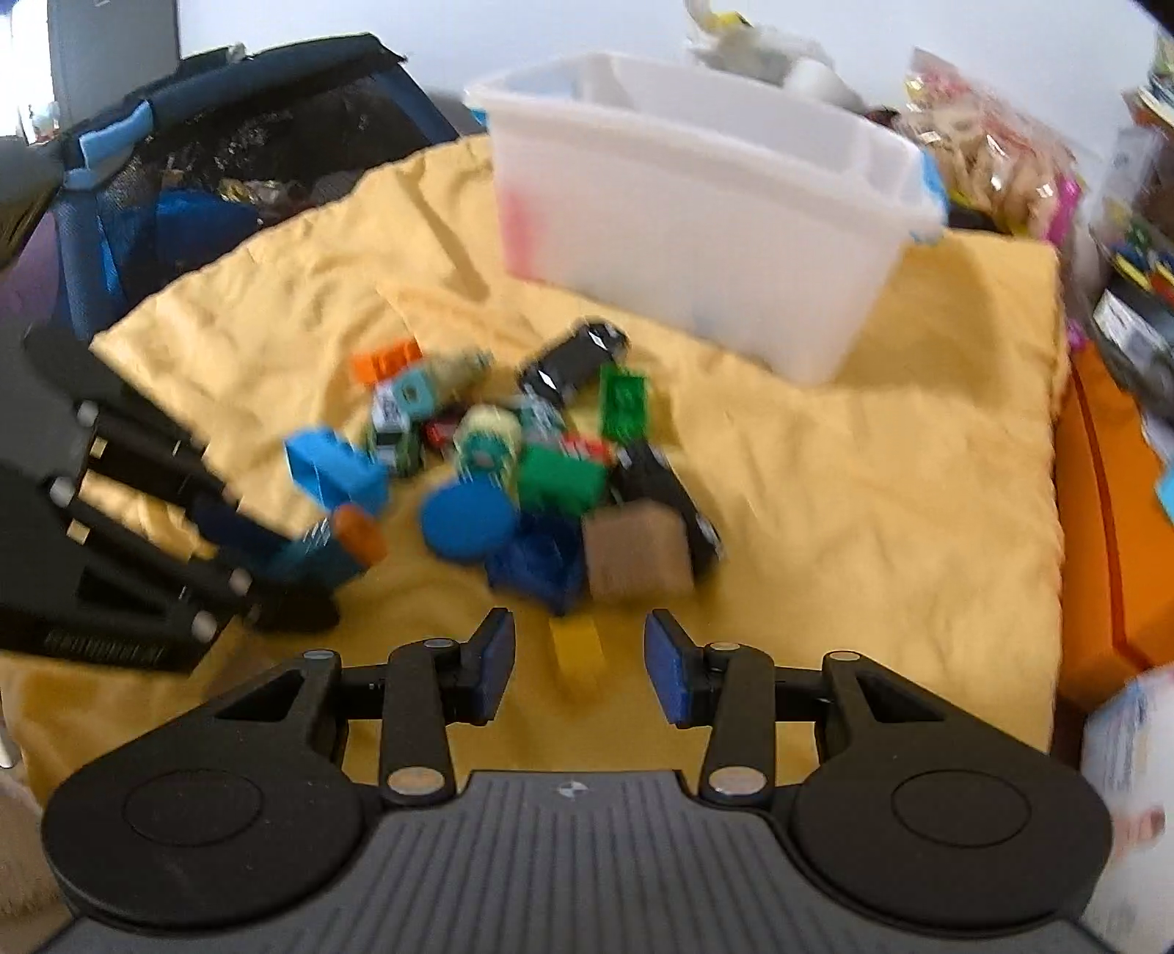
Operator: For grasp planning: is the width of the tan cube at pixel (637,544) more than 0.07 metres? Reply YES or NO.
Robot: NO.
Operator: quick one: in the image, would the black toy car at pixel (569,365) go down or up to get to the tan cube at pixel (637,544)?
Robot: Down.
